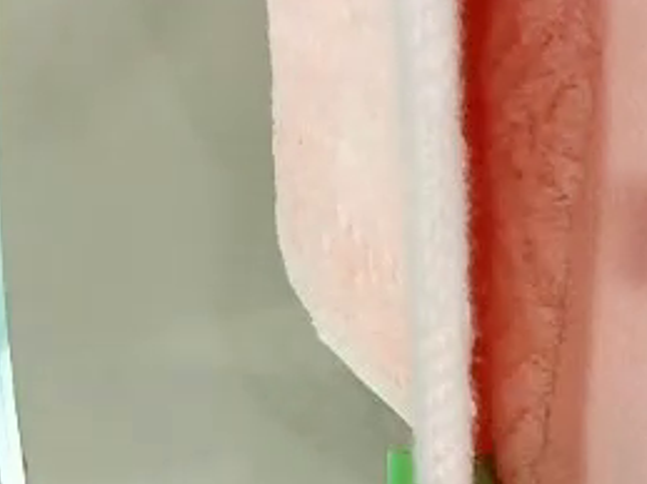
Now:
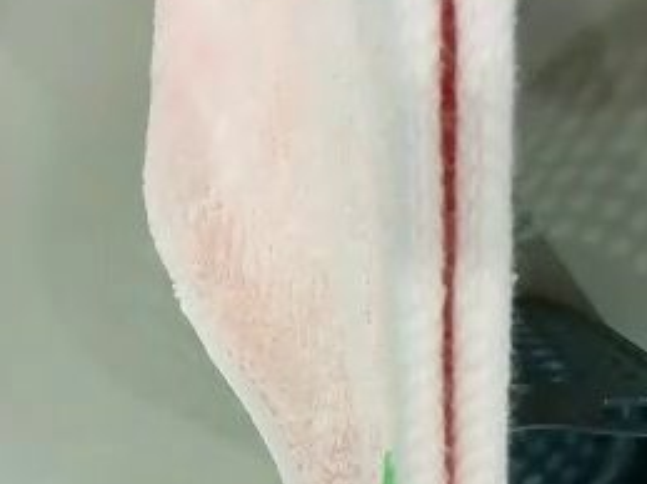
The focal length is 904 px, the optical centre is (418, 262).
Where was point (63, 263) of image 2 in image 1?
[231, 300]
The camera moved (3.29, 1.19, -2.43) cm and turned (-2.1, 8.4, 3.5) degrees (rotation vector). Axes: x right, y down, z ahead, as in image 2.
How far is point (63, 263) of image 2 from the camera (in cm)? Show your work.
Same point in image 1: (231, 300)
Lens distortion: too large to triangulate
Estimated depth ≈ 50.3 cm
